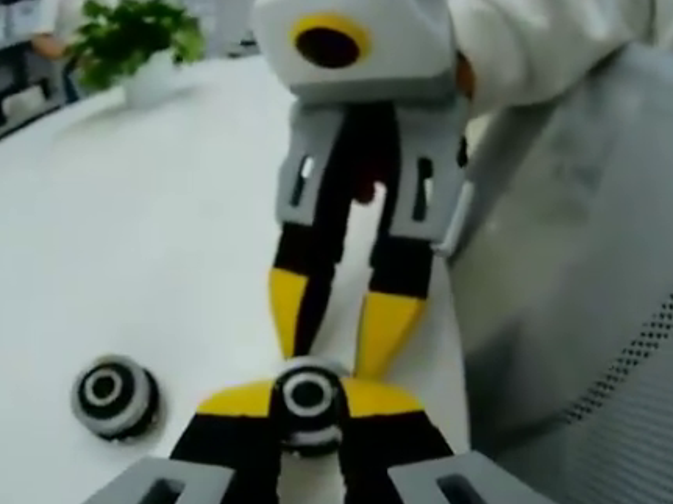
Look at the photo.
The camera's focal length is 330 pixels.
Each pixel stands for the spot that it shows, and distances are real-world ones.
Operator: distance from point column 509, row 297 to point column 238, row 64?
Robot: Approximately 1425 millimetres.
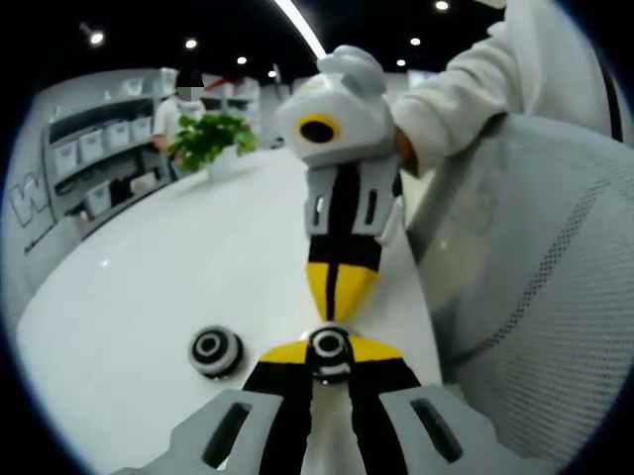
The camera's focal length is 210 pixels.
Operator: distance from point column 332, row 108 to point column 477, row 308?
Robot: Approximately 192 millimetres.
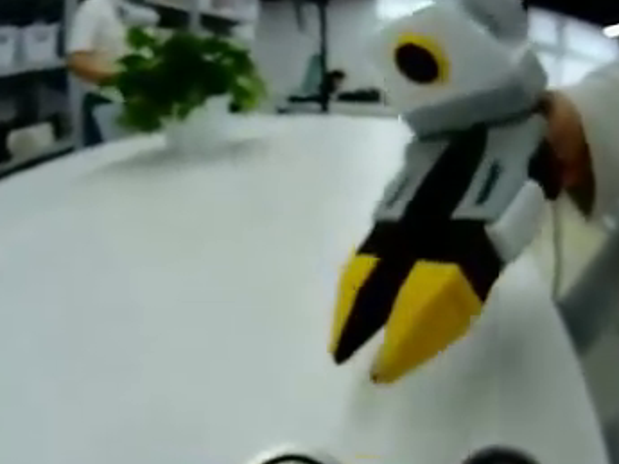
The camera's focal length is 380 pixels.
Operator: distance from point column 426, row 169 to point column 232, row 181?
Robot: Approximately 416 millimetres.
